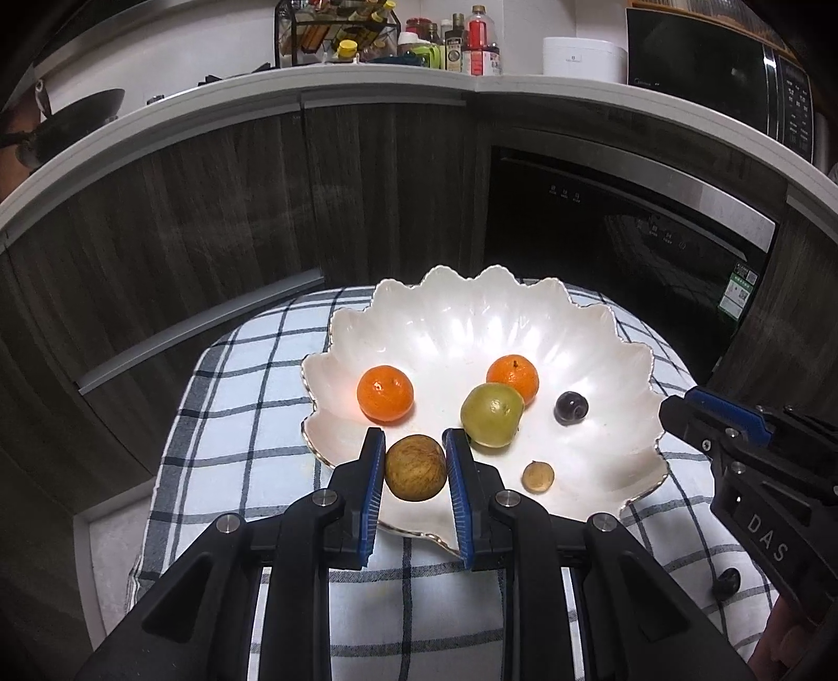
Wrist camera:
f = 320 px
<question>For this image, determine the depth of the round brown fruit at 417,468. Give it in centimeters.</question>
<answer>Around 10.8 centimeters.</answer>
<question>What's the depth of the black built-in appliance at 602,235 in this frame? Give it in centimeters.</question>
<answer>Around 48.1 centimeters.</answer>
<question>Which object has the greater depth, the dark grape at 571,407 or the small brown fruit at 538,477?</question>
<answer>The dark grape.</answer>
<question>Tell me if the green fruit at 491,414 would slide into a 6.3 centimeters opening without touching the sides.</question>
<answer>Yes.</answer>
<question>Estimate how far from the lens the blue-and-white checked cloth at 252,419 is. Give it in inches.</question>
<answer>Around 10.4 inches.</answer>
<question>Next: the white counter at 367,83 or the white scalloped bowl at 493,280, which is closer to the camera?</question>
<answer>The white scalloped bowl.</answer>
